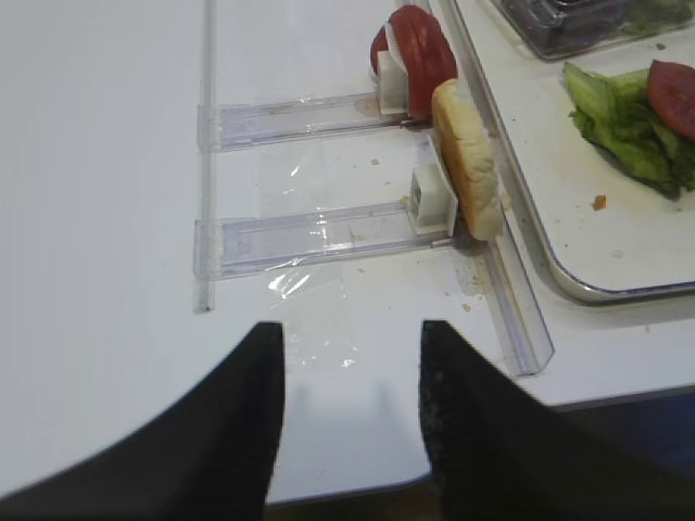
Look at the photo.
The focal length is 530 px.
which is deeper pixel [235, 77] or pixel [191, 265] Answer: pixel [235, 77]
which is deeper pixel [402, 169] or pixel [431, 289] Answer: pixel [402, 169]
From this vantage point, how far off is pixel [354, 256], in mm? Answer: 346mm
